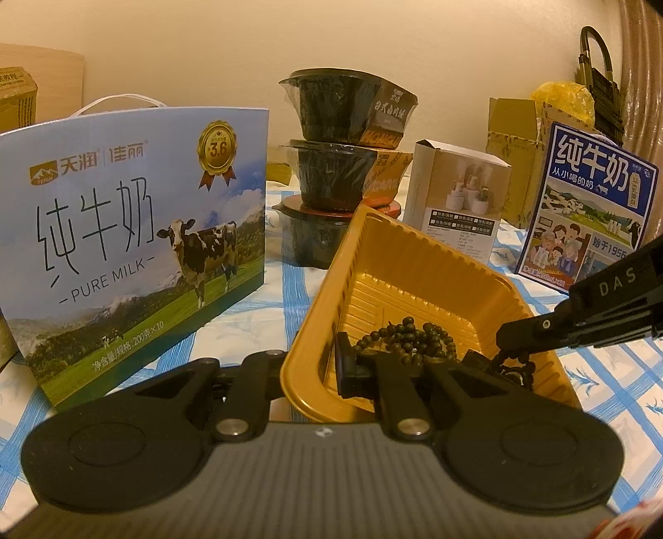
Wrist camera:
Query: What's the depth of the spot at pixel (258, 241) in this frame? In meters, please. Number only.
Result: 0.329
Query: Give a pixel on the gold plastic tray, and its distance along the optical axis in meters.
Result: (419, 265), 0.329 meters
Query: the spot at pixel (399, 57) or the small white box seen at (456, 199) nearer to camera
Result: small white box seen at (456, 199)
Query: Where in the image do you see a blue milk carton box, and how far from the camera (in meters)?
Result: (133, 232), 0.186 meters
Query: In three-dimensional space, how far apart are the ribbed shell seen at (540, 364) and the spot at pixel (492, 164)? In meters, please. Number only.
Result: not in frame
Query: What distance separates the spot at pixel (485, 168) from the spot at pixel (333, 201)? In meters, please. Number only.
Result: 0.232
